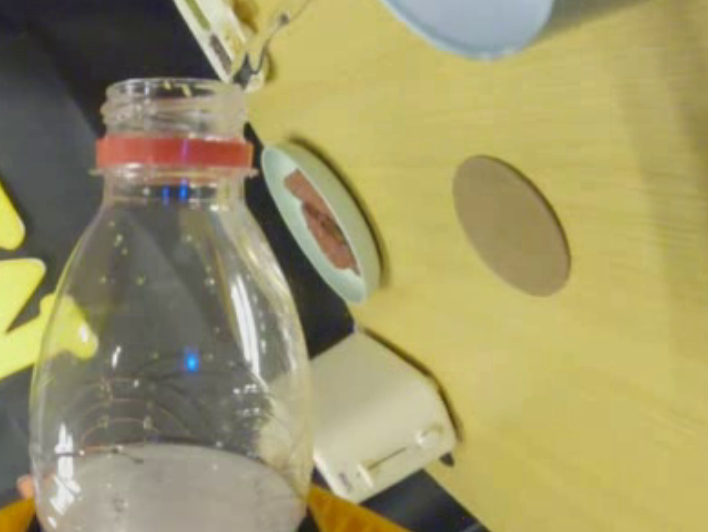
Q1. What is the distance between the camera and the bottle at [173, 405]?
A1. About 3.7 inches.

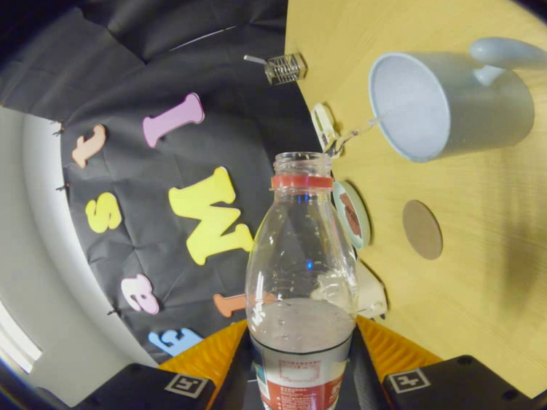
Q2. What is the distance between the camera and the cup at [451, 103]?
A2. About 3.8 inches.

